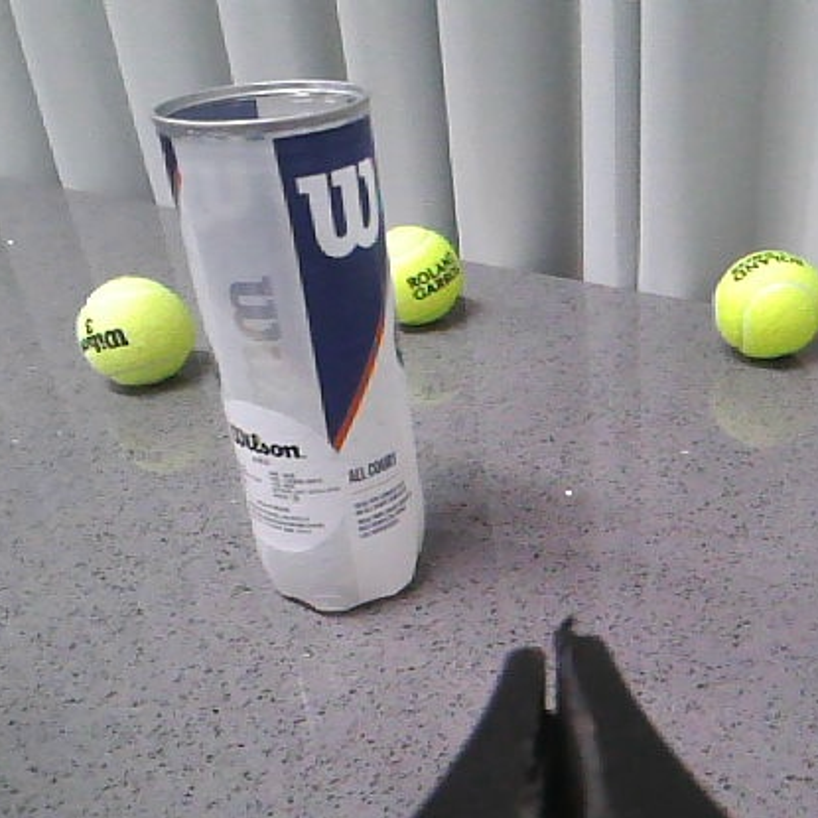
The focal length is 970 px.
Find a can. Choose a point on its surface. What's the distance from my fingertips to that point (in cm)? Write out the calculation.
Where the fingertips would meet: pixel (564, 716), depth ≈ 11.7 cm
Can: pixel (300, 338), depth ≈ 34.6 cm
Forward = object depth − fingertip depth = 34.6 − 11.7 = 22.9 cm
Right of the fingertips ≈ -8.8 cm
Down from the fingertips ≈ -7.2 cm
Straight-line distance = √(forward² + right² + down²) = √(22.9² + (-8.8)² + (-7.2)²) = 25.6 cm
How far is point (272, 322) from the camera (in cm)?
34.1
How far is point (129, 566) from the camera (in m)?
0.46
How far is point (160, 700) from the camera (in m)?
0.38
